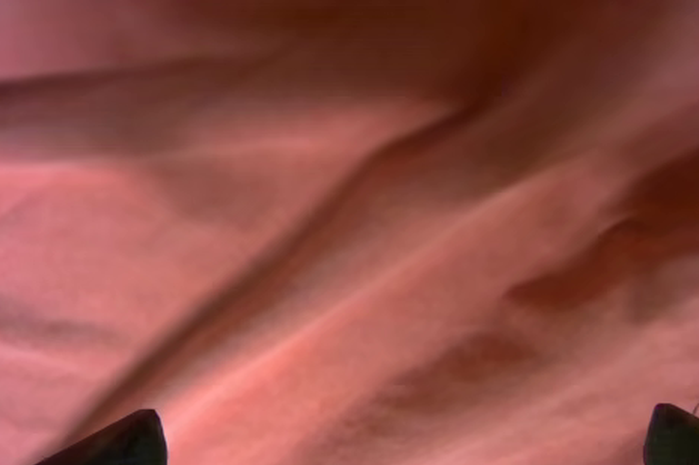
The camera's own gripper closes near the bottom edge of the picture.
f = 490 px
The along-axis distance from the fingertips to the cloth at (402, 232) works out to 4.7 cm.
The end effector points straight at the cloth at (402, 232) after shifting 0.0 cm right and 2.7 cm up.
